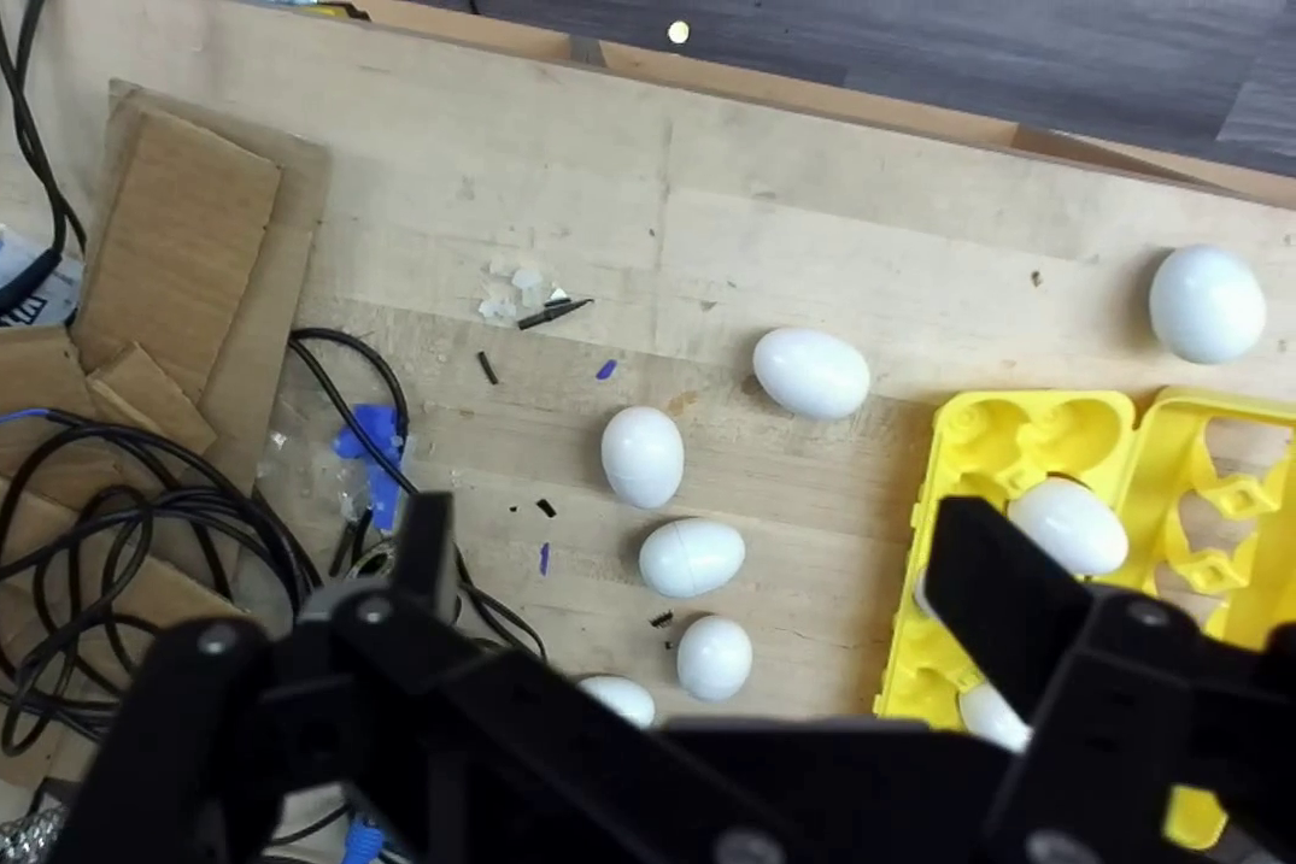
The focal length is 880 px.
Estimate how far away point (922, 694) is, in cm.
57.1
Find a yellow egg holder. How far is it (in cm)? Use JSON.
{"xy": [1014, 438], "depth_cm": 48.5}
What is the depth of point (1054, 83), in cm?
132.1
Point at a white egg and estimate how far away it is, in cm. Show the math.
Location: (639, 444)
Edge pixels: (641, 406), (641, 507)
Size in pixels = 507 − 406 = 101 px
Actual size ≈ 5.7 cm
Distance = focal length × actual size ÷ size in pixels = 880 × 5.7 ÷ 101 = 49.7 cm
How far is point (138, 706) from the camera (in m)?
0.094
